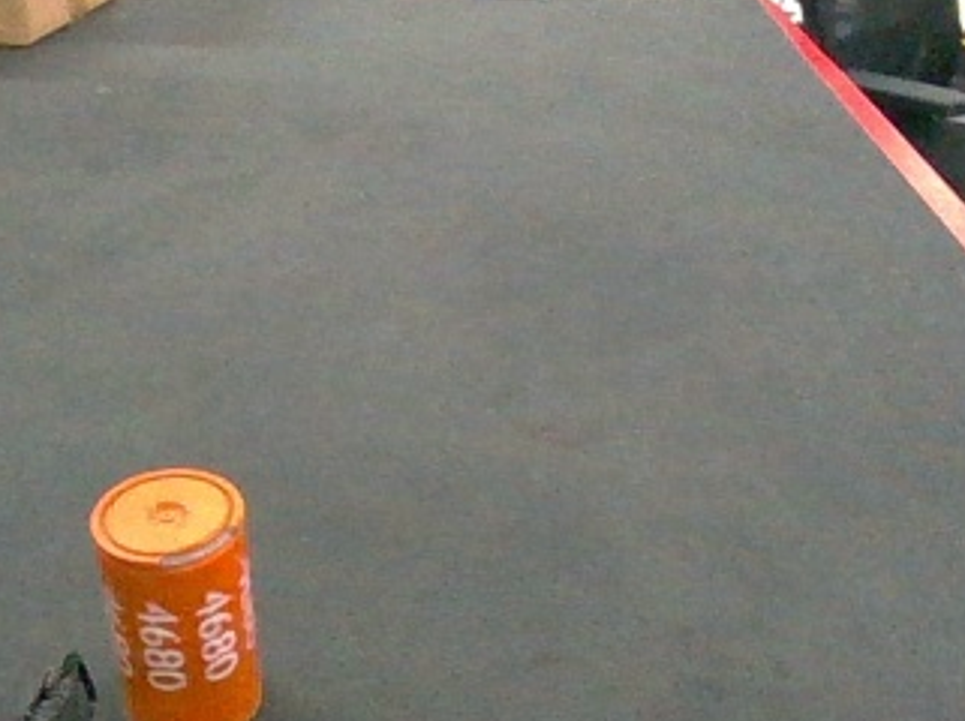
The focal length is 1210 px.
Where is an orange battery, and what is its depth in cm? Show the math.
Position in the image: (181, 611)
Edges: (111, 617), (254, 604)
Apparent span = √((254 − 111)² + (617 − 604)²) = 144 px
Actual span ≈ 4.3 cm
Distance = focal length × actual span ÷ apparent span = 1210 × 4.3 ÷ 144 = 36.1 cm
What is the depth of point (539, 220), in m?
0.81
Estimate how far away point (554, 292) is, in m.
0.71
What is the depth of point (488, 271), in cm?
73.3
